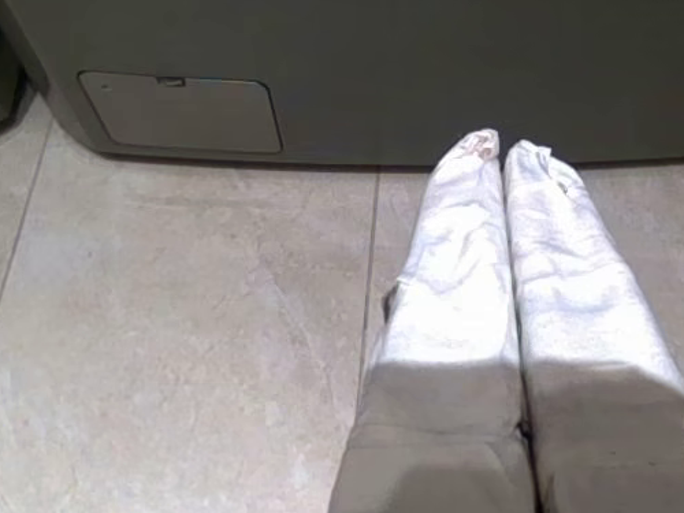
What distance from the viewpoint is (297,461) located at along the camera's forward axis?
0.759 m

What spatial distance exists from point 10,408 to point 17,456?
43mm

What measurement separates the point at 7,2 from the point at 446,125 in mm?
365

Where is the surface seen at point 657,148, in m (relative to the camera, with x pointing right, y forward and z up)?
(0.297, 0.815, 0.102)

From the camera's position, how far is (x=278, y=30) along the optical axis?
686mm

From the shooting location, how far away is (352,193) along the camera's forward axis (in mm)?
867

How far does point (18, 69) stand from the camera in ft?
2.973

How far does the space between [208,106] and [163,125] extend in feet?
0.198

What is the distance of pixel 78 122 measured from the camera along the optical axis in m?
0.835

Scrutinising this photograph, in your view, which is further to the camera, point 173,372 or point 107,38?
point 173,372

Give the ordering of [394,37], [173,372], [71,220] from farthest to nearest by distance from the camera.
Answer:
1. [71,220]
2. [173,372]
3. [394,37]

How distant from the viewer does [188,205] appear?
2.866 ft

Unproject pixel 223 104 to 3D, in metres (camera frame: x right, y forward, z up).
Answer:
(-0.100, 0.780, 0.132)

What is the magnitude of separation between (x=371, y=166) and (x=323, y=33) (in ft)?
0.634

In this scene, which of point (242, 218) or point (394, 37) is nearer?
point (394, 37)

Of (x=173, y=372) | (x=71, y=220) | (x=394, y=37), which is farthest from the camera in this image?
(x=71, y=220)

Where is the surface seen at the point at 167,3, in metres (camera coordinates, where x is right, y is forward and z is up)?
(-0.127, 0.668, 0.187)

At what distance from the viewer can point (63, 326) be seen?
82.9cm

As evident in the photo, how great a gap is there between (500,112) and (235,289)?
288mm

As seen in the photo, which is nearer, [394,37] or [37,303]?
[394,37]

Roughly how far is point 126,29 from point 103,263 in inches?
9.59

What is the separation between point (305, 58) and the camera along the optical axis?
711 mm

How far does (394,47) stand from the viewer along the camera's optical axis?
2.274 ft
